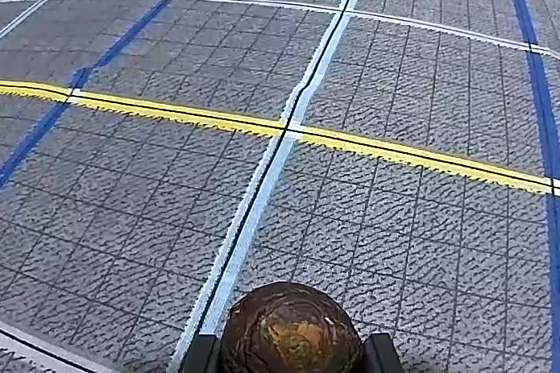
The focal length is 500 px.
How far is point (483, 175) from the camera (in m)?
0.170
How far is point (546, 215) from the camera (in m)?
0.158
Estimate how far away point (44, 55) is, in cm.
23.3
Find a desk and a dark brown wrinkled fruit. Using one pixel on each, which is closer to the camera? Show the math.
Desk: at (416, 80), depth ≈ 20.8 cm
Dark brown wrinkled fruit: at (292, 348), depth ≈ 10.7 cm
Depths: 10.7 < 20.8
Answer: dark brown wrinkled fruit
